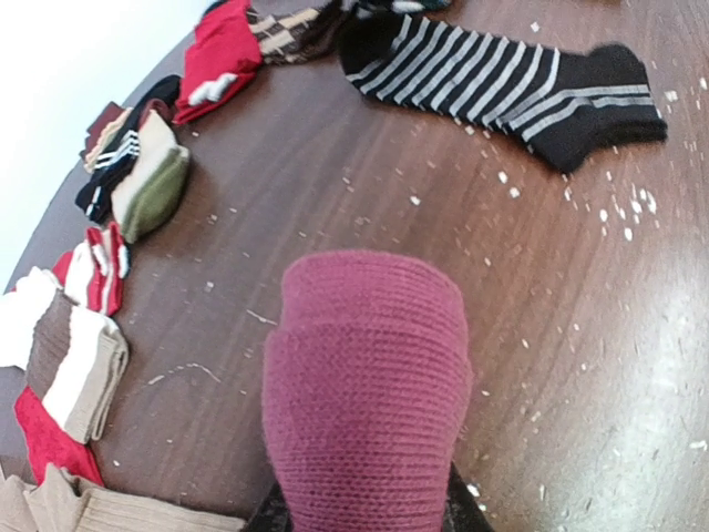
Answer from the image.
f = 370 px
Is point (347, 408) set back farther from the camera than point (513, 319)?
no
What's the front-to-back distance from point (192, 207) to point (137, 79), relative to the camera?
roughly 21.3 cm
I want to know how far point (170, 432) is from the camera.
roughly 16.0 cm
Along the viewing direction, how far away is point (317, 105)?
roughly 22.5 cm
How far would I have to move to get from point (170, 432) to point (137, 79) in a straight line?
roughly 53.1 cm
Work out how far point (100, 362) is from the camera's viewpoint.
roughly 18.4 cm
Let me check the distance from point (347, 408) to point (513, 319).
roughly 8.6 cm
Kindly provide the distance between point (192, 207) and point (317, 105).
roughly 10.6 cm
